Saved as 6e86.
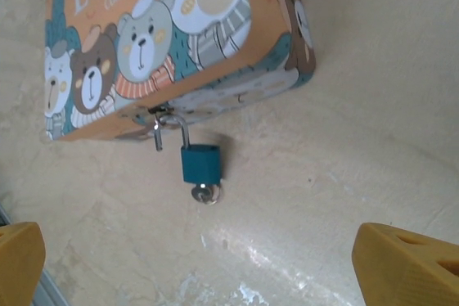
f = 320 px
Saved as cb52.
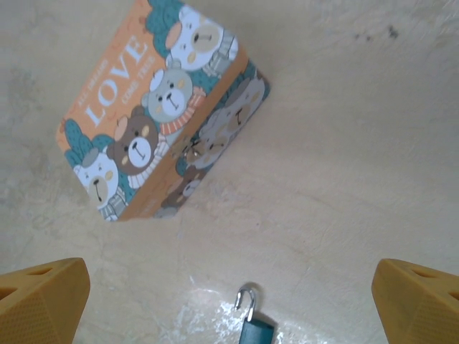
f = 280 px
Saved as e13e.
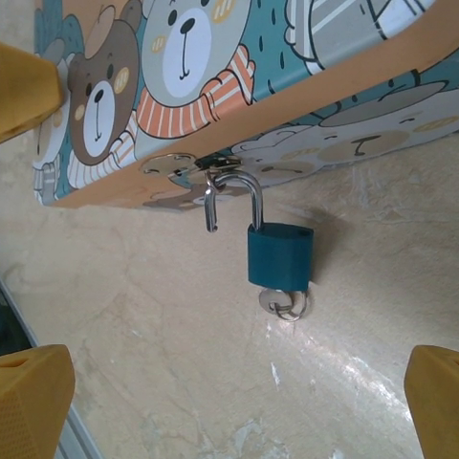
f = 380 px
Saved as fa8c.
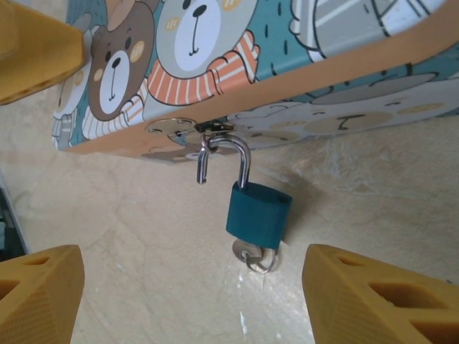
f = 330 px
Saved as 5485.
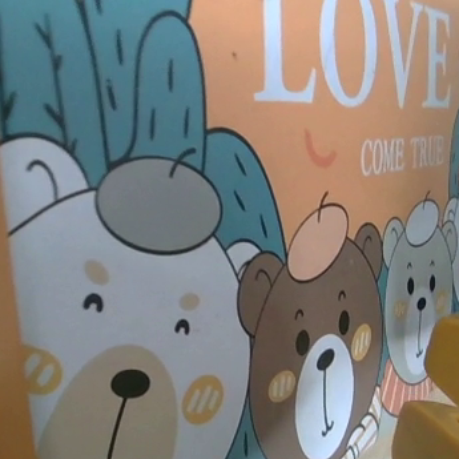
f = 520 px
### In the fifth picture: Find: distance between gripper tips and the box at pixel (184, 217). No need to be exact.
about 4 cm

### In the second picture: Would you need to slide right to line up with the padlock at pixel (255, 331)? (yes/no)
yes

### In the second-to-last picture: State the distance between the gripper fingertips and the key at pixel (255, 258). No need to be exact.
about 7 cm

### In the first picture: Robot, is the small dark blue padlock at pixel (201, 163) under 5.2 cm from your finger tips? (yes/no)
no

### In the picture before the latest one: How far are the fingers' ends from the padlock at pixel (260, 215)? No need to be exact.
about 4 cm

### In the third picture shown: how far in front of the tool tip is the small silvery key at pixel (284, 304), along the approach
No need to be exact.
about 6 cm

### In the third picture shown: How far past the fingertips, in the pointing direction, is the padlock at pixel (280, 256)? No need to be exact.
about 5 cm

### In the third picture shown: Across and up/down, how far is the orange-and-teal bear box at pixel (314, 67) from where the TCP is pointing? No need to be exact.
1 cm right; 7 cm up

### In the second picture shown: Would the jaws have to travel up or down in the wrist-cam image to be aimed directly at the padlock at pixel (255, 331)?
down

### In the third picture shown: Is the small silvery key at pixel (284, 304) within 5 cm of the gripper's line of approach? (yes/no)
yes

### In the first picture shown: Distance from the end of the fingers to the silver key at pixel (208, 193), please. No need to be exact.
about 11 cm

